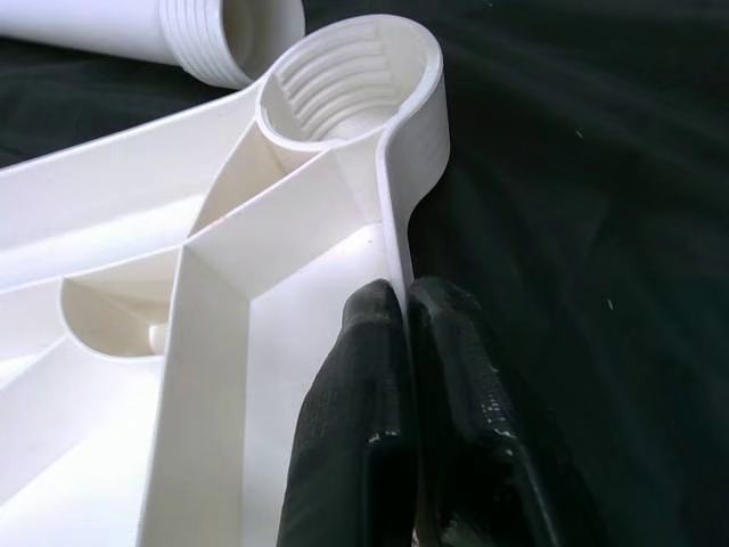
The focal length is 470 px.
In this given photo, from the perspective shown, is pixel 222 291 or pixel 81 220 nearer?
pixel 222 291

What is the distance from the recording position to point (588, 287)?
0.408ft

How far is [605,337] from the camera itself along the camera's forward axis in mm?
117

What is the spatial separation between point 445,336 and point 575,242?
8.2 centimetres

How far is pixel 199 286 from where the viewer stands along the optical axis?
13.2 centimetres

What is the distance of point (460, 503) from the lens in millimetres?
61

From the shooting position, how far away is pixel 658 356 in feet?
0.36

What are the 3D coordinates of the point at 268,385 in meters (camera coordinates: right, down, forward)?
(-0.026, 0.030, 0.128)

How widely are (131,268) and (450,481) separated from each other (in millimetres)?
122

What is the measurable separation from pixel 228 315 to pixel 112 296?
0.04 meters

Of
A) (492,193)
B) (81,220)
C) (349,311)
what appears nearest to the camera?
(349,311)

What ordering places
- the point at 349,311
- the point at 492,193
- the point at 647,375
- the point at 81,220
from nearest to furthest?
the point at 349,311 → the point at 647,375 → the point at 492,193 → the point at 81,220

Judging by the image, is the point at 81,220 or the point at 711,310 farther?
the point at 81,220

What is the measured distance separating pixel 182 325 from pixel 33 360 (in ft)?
0.21

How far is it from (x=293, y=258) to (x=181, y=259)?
0.03 m

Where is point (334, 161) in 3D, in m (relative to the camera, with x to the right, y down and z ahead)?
(-0.008, -0.031, 0.123)

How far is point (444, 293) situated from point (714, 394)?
7.4 cm

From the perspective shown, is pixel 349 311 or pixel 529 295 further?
pixel 529 295

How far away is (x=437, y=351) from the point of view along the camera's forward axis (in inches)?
2.65

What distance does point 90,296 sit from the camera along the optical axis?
148mm

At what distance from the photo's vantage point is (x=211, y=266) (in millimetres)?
137

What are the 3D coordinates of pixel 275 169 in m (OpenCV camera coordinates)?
(-0.031, -0.038, 0.159)

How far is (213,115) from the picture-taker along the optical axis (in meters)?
0.17
